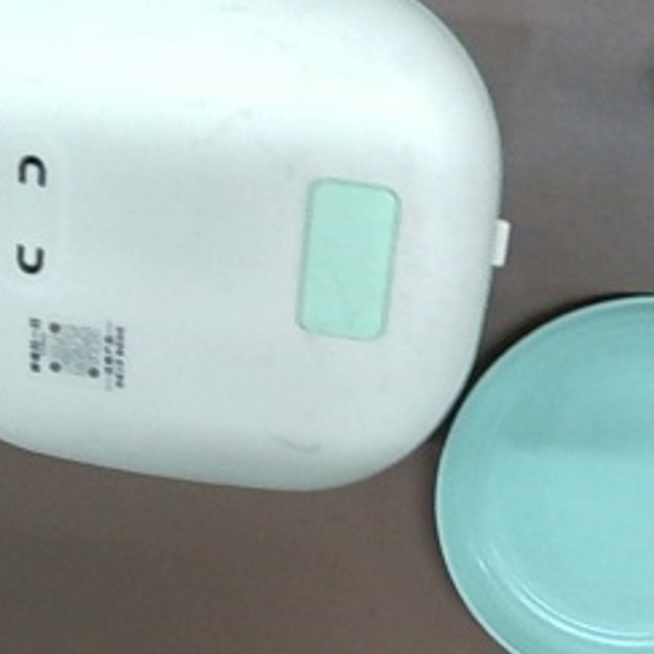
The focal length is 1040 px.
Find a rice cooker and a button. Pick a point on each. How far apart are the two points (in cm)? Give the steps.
Rice cooker: pixel (188, 205), depth ~ 29.5 cm
Button: pixel (349, 255), depth ~ 29.7 cm
Difference in the image plane ~ 4.8 cm
Depth difference = 29.7 - 29.5 = 0.2 cm
Straight-line distance = sqrt(difference in the image plane**2 + depth difference**2) = sqrt(4.8**2 + 0.2**2) = 4.8 cm
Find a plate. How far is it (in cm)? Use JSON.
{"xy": [652, 489], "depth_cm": 49.9}
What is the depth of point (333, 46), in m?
0.284
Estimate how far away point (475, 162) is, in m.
0.300
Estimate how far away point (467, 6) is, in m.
0.449
